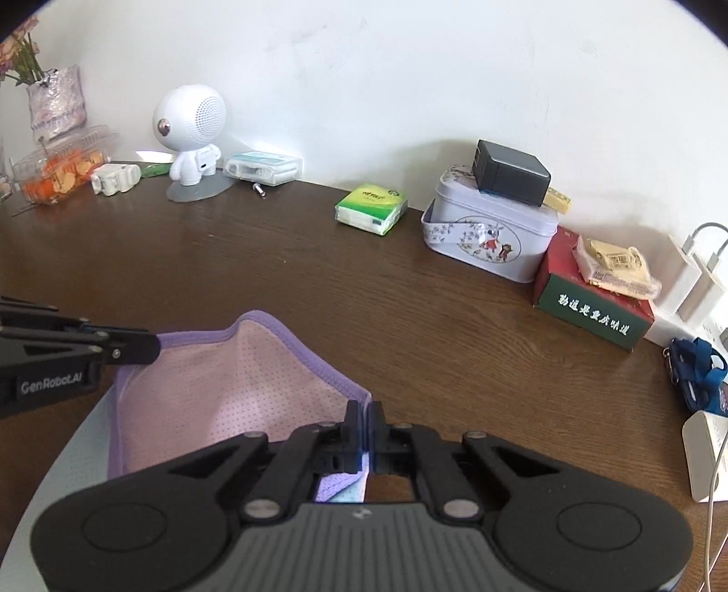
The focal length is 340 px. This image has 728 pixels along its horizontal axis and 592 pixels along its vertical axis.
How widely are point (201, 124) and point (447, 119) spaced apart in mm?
247

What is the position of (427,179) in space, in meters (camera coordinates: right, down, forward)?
(0.065, -0.155, 0.318)

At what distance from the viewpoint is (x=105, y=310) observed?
0.676 feet

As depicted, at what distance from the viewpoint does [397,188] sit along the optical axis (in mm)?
338

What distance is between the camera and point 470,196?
9.31 inches

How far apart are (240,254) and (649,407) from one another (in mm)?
348

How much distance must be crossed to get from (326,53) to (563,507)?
38.6cm

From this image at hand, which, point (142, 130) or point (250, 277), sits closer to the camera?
point (250, 277)

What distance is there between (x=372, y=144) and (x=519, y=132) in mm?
150

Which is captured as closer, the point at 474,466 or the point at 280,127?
the point at 474,466

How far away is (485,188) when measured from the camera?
23.3cm

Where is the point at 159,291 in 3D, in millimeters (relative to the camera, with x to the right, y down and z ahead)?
(-156, -30, 224)

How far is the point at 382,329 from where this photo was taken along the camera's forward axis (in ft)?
0.708

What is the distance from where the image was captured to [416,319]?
0.224m

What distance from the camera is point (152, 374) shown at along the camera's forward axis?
17.5cm

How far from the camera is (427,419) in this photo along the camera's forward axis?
0.573 ft

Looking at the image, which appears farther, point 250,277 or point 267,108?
point 267,108
